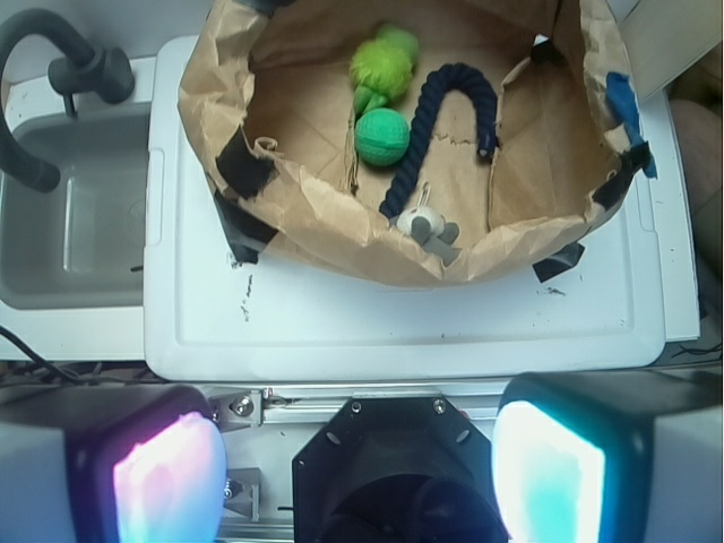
camera-to-gray animal near x=430, y=230 distance (cm) ... 23.3
depth order the spot at pixel x=687, y=319 vs the grey sink near x=69, y=215 - farther ... grey sink near x=69, y=215
camera depth of the white tray near x=397, y=329 (cm) ... 28.5
depth of the spot at pixel x=275, y=115 (cm) ... 30.2
dist the spot at pixel x=601, y=244 to the grey sink near x=69, y=215 (cm) ... 50.6
